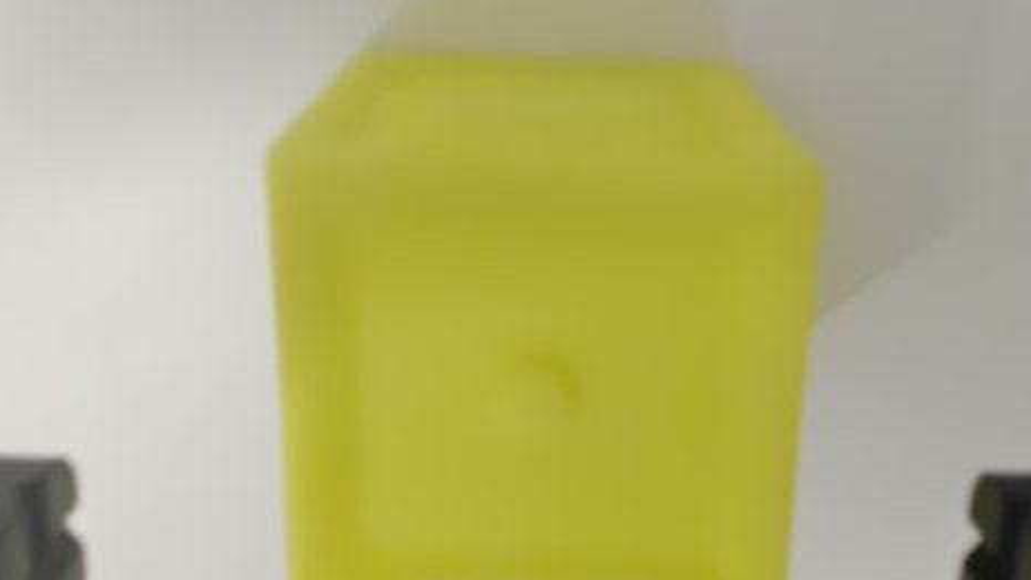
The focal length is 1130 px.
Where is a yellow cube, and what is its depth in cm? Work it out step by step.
Pixel: (547, 259)
Edges: (282, 338), (804, 350)
Size in the image = sqrt((804 - 282)**2 + (350 - 338)**2) = 522 px
Real size ~ 5.1 cm
Depth = focal length * real size / size in the image = 1130 * 5.1 / 522 = 11.0 cm
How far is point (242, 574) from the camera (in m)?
0.178
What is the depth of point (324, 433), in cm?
11.2
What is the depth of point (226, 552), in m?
0.177
